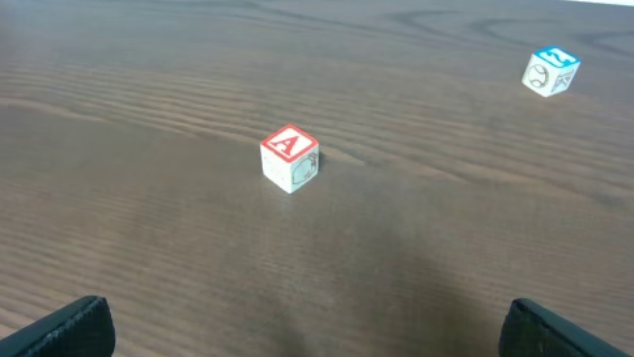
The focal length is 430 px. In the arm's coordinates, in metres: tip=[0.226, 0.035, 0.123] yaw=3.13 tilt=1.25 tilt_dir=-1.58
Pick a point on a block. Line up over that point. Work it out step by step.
Block: at (289, 158)
Spot straight below the gripper: below the image
Gap right in the image ~ -0.010 m
Gap up in the image ~ 0.161 m
Image right, in the arm's axes = (cos(yaw), sin(yaw)) = (cos(3.13), sin(3.13)) = (-1.000, 0.012)
Image up, in the arm's axes = (-sin(yaw), cos(yaw)) = (-0.012, -1.000)
Move = gap right * image right + gap up * image up = -0.010 * (-1.000, 0.012) + 0.161 * (-0.012, -1.000) = (0.008, -0.161) m
Target = tip + move = (0.226, 0.035) + (0.008, -0.161) = (0.234, -0.126) m
Length of the move = sqrt(0.008**2 + (-0.161)**2) = 0.161 m
Lined up before moving (within 0.02 m)? 0.161 >= 0.02, so no
